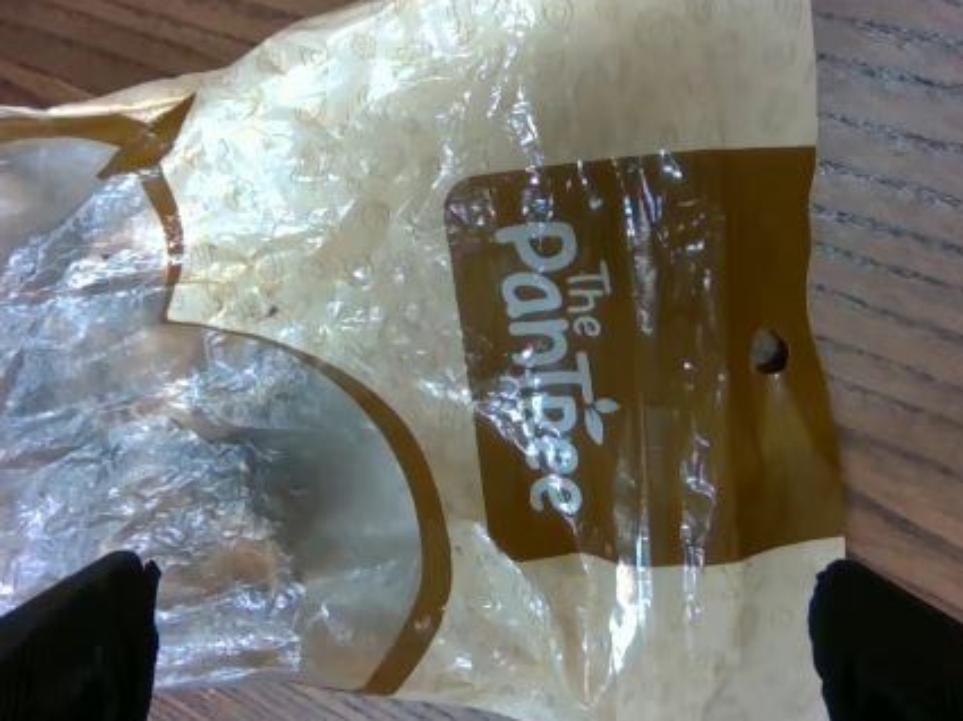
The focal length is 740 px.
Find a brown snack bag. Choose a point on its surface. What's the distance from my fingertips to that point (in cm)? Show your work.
Where the fingertips would meet: at (499, 595), depth ~ 9.5 cm
Brown snack bag: at (318, 320), depth ~ 13.0 cm
Forward = object depth - fingertip depth = 13.0 - 9.5 = 3.5 cm
Right of the fingertips ~ -3.2 cm
Down from the fingertips ~ -3.6 cm
Straight-line distance = sqrt(forward**2 + right**2 + down**2) = sqrt(3.5**2 + (-3.2)**2 + (-3.6)**2) = 6.0 cm
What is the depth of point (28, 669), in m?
0.07
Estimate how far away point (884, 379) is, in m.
0.13
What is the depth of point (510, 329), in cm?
12.9
